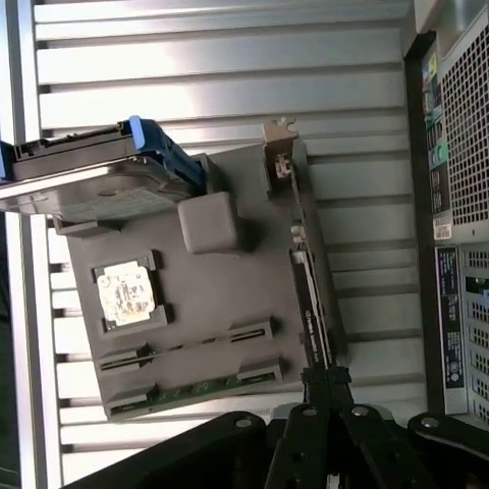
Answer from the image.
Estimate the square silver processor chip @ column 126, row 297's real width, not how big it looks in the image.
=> About 4.5 cm
